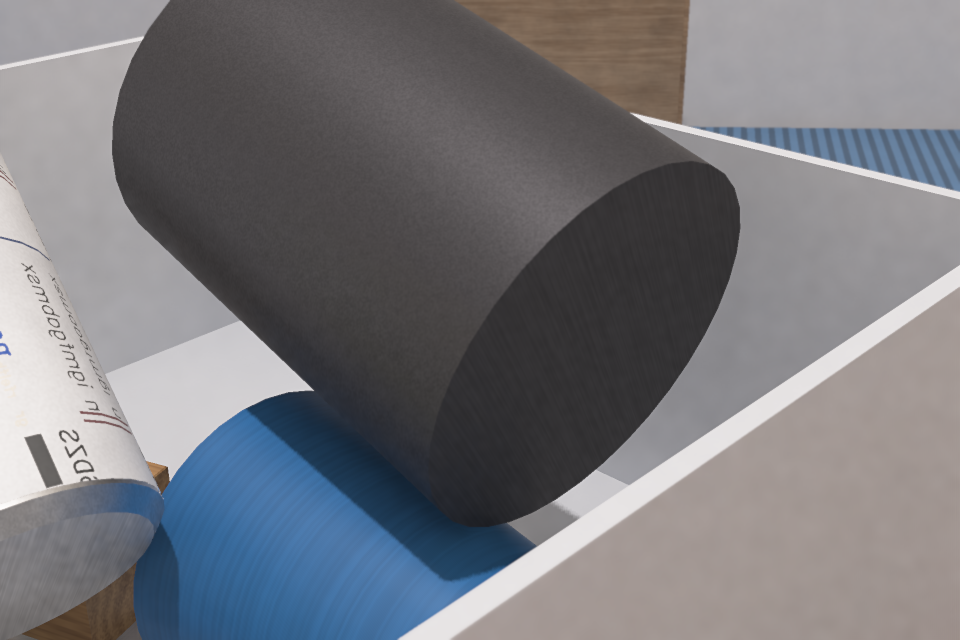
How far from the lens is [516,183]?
22.6cm

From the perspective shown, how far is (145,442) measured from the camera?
42.4cm

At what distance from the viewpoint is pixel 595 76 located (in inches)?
78.65

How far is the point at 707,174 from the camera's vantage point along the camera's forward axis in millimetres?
245

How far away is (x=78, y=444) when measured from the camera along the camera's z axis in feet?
0.791

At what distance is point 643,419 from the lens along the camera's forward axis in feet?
0.956

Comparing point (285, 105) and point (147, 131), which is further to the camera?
point (147, 131)

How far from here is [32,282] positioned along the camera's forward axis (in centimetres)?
26.1

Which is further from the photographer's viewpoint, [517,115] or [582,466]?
[582,466]

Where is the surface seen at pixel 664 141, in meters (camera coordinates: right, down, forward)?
(0.035, -0.034, 0.242)

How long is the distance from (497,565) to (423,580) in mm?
15

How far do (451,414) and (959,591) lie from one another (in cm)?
15.6

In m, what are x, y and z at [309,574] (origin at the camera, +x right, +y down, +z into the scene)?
(-0.034, 0.051, 0.258)

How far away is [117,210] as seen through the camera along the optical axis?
0.451 metres

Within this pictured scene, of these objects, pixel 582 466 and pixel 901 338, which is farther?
pixel 582 466

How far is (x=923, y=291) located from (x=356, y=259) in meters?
0.110

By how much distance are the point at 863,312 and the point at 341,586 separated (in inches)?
5.95
